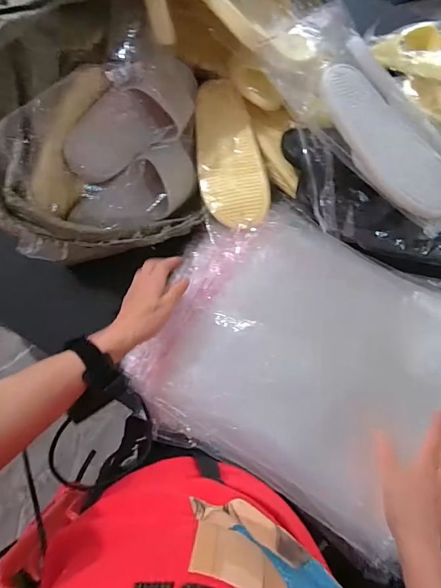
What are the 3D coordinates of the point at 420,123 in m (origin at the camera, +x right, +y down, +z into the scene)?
(0.301, -0.258, 0.546)

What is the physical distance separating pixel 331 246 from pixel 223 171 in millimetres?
210

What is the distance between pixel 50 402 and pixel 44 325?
0.26 meters

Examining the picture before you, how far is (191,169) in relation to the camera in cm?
61.0

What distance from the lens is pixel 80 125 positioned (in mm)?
493

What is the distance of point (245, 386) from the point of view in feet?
1.80

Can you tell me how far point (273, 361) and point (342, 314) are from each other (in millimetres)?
122

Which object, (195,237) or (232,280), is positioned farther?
(195,237)

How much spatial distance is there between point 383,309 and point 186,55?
0.52m

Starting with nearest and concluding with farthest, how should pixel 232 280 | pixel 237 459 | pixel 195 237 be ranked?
pixel 237 459 < pixel 232 280 < pixel 195 237

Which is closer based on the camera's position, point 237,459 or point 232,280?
point 237,459

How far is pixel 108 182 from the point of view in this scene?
546 millimetres

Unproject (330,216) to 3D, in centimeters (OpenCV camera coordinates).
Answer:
(16.2, -11.7, 55.4)

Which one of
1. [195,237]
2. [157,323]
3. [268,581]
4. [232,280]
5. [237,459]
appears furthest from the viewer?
[195,237]

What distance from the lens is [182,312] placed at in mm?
547

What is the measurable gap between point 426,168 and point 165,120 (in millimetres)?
389

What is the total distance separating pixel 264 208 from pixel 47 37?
0.36 m

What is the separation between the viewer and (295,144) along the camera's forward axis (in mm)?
559

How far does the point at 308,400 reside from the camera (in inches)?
21.86

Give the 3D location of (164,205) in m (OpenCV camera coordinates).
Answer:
(-0.088, -0.141, 0.587)

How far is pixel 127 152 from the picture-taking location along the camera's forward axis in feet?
1.79

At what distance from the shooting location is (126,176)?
553mm

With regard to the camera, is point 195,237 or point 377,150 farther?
point 195,237
